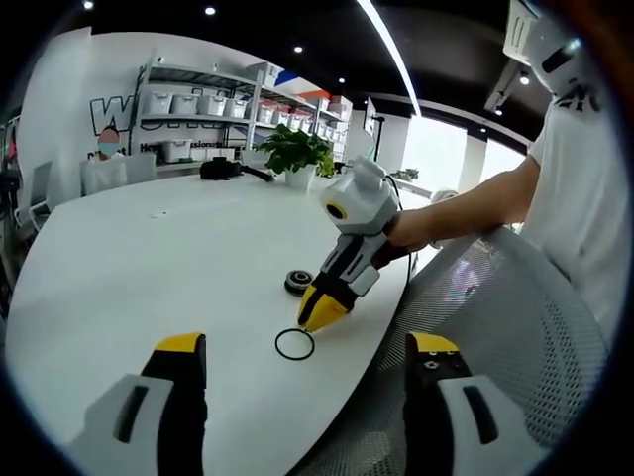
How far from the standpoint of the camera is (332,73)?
361.0cm

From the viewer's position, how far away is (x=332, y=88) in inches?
156.67

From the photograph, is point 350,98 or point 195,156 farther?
point 350,98

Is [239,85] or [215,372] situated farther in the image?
[239,85]

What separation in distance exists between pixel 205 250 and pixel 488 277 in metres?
0.458

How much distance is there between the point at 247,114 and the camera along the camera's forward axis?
91.58 inches

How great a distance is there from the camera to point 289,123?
2.895 meters

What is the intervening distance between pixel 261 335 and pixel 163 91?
2956 mm

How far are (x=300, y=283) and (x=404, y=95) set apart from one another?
5.333 m

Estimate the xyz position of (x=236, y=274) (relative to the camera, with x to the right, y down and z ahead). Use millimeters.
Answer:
(-119, 51, 309)

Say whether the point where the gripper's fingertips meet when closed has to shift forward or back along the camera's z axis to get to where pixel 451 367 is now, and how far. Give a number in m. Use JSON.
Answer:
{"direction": "back", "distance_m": 0.051}

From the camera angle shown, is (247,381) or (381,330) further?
(381,330)

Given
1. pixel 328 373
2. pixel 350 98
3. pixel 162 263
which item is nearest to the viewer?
pixel 328 373

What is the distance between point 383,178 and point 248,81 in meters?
2.746

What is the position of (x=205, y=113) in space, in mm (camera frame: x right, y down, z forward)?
(-1150, -1370, 1720)

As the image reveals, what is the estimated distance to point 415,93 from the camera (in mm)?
3438

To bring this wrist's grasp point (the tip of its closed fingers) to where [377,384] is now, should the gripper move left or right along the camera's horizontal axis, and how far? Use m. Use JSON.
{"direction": "right", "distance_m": 0.068}

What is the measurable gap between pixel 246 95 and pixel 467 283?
3500 mm

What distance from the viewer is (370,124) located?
1.993m

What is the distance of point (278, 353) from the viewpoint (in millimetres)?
197

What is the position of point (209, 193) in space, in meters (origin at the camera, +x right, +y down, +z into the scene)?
(-0.385, -0.177, 0.700)

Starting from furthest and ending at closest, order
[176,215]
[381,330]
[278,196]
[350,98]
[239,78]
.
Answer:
[350,98], [239,78], [278,196], [176,215], [381,330]

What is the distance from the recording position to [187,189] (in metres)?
0.717

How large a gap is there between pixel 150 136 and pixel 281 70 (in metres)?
2.592

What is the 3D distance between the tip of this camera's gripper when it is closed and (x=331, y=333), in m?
0.131

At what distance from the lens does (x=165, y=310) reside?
205 mm

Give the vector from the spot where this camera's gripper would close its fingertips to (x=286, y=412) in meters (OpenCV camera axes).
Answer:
(-0.026, 0.091, 0.022)
